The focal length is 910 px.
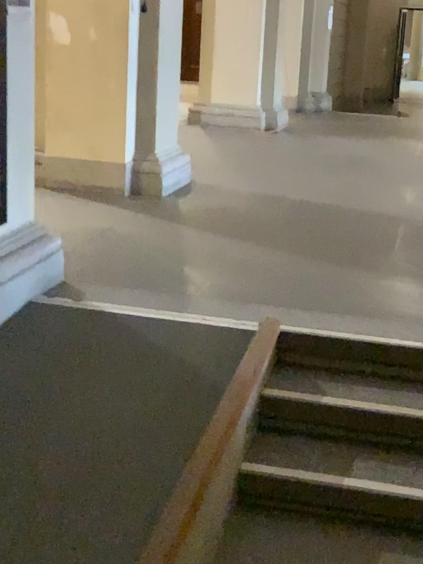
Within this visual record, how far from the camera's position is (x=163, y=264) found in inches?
171

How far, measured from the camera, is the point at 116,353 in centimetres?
333

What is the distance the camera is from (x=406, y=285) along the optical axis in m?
4.20

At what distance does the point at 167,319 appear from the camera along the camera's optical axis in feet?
11.9

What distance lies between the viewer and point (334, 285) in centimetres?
415

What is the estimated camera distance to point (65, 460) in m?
2.66

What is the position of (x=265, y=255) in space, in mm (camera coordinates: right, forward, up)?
(271, 4538, 131)

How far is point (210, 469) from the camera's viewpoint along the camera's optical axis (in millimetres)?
2681

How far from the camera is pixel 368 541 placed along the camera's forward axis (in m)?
2.88

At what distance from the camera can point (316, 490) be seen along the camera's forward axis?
3032 millimetres

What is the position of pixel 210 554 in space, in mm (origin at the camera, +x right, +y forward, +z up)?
(-2, 2737, -797)
